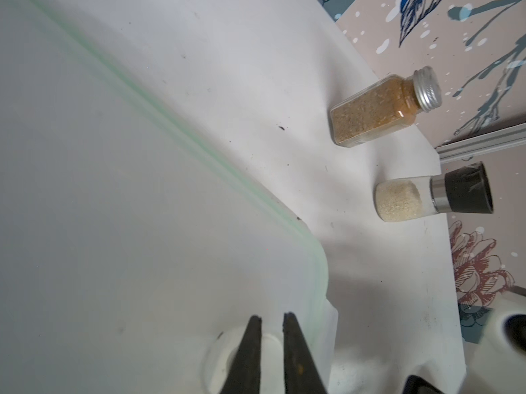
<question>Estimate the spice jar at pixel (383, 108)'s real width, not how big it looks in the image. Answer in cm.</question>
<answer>About 5.6cm.</answer>
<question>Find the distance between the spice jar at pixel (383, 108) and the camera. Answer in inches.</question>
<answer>About 9.9in.</answer>
